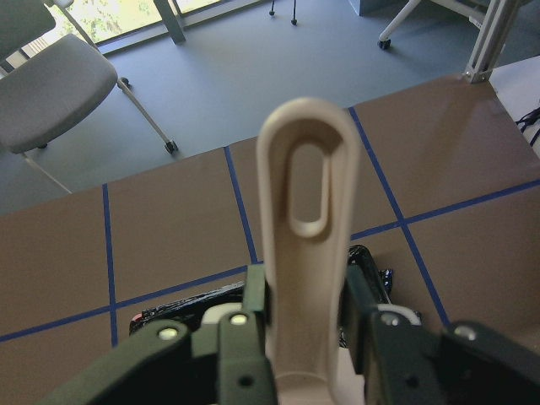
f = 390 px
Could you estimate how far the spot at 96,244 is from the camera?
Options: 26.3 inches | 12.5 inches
26.3 inches
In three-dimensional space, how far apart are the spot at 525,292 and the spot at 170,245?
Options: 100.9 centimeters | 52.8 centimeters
52.8 centimeters
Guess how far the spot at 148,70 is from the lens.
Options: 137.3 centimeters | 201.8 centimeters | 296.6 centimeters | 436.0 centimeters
201.8 centimeters
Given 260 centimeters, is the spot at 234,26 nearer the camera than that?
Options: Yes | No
Yes
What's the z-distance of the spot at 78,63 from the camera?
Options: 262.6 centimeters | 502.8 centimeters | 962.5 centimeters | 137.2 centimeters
137.2 centimeters
